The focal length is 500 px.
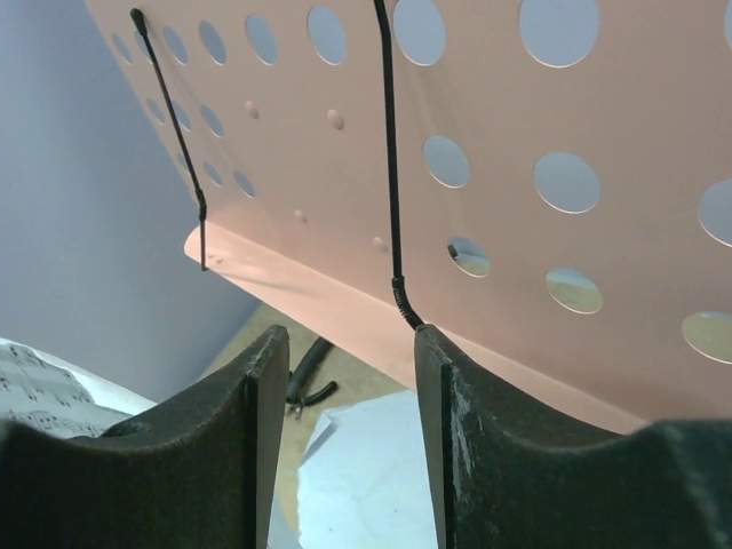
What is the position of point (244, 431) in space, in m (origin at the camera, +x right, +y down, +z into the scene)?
(-0.022, 0.028, 0.088)

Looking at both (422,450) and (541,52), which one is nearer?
(541,52)

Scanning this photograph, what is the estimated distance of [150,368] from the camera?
87.1cm

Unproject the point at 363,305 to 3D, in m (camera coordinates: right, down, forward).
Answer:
(-0.002, 0.018, 0.284)

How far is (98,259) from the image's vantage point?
2.522ft

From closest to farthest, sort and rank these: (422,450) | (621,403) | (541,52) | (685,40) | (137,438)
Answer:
(137,438) → (685,40) → (541,52) → (621,403) → (422,450)

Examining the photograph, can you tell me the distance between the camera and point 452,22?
13.3 cm

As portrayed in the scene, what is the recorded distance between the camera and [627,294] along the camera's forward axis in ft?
0.487

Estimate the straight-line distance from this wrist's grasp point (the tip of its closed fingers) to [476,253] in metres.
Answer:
0.071

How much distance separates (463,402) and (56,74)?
79.8 cm

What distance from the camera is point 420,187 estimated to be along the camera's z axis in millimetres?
187

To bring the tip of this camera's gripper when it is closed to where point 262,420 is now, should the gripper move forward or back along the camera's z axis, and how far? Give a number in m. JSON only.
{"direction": "back", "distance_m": 0.047}

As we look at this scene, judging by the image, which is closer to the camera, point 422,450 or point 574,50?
point 574,50

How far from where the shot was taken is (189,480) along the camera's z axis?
60mm

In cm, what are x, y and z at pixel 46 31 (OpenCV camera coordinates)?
(-43.1, -32.7, 65.9)

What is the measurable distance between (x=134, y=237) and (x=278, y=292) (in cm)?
58.7

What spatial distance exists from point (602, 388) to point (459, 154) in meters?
0.103

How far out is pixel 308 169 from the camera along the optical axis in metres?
0.240

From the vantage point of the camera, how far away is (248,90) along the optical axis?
0.764 feet

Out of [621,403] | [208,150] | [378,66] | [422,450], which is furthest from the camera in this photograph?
[422,450]

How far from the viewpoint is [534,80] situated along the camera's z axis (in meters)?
0.126

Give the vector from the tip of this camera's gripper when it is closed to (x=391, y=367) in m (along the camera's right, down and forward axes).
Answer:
(0.017, 0.028, 0.096)

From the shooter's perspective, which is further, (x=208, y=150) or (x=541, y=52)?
(x=208, y=150)

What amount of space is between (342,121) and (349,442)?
594 mm

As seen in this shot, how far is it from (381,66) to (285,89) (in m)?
0.063

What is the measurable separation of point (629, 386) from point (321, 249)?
0.572 ft

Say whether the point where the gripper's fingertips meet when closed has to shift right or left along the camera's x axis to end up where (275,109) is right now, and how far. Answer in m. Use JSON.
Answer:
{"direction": "left", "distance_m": 0.037}
